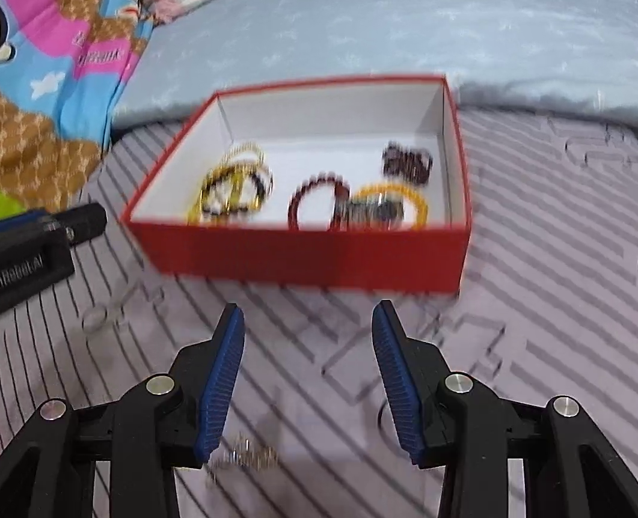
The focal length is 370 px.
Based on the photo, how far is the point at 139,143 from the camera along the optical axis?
1.411ft

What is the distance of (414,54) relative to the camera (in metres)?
0.384

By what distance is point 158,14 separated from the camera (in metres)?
0.711

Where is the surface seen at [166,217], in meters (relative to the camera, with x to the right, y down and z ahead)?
(-0.124, -0.032, 0.285)

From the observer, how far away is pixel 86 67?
485 millimetres

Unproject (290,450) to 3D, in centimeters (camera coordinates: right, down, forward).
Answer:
(-1.5, 10.8, 19.0)

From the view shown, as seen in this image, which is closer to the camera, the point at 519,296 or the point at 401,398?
the point at 401,398

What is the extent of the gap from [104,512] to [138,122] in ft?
1.511

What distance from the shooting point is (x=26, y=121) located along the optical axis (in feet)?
1.249

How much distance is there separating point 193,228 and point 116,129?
35.6cm

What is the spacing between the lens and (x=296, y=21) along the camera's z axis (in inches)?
20.70

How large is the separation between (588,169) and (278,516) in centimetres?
35.9

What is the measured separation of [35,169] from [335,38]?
46.4cm

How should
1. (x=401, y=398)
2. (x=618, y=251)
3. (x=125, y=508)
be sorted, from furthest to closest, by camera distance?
(x=618, y=251) > (x=401, y=398) > (x=125, y=508)

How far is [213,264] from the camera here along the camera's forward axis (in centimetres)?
25.2

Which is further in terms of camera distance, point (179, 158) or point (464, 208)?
point (179, 158)

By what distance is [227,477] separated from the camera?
0.183 m

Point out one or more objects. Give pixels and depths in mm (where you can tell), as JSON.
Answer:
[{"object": "box", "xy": [306, 259], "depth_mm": 223}, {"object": "chain", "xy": [245, 458]}]
